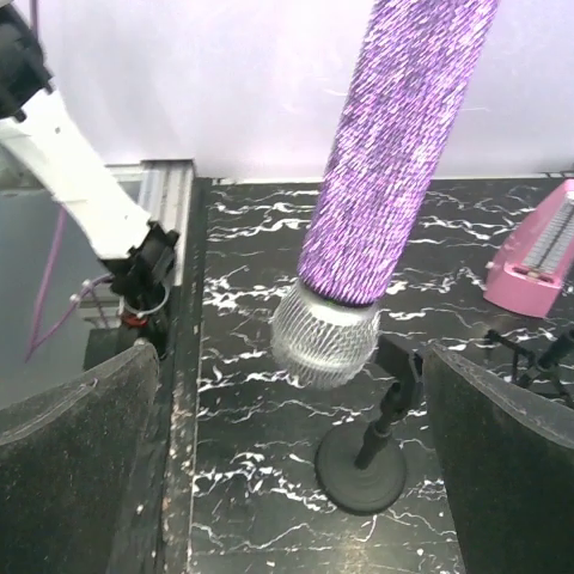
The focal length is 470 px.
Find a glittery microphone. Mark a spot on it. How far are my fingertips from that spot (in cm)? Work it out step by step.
Where the fingertips would meet: pixel (287, 354), depth: about 14.9 cm
Glittery microphone: pixel (420, 50), depth: about 15.4 cm
Forward = object depth - fingertip depth = 15.4 - 14.9 = 0.5 cm
Right of the fingertips: about 4.4 cm
Down from the fingertips: about -10.0 cm
Straight-line distance = sqrt(forward^2 + right^2 + down^2) = sqrt(0.5^2 + 4.4^2 + (-10.0)^2) = 10.9 cm
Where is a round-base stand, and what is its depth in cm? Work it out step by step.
Position in the image: (361, 493)
Edge pixels: (318, 447), (401, 492)
Apparent span = sqrt((401 - 318)^2 + (492 - 447)^2) = 94 px
True span: about 11.0 cm
Distance = focal length * true span / apparent span = 470 * 11.0 / 94 = 55.0 cm
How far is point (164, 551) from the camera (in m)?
0.523
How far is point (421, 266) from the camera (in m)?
0.748
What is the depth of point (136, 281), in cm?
59.1
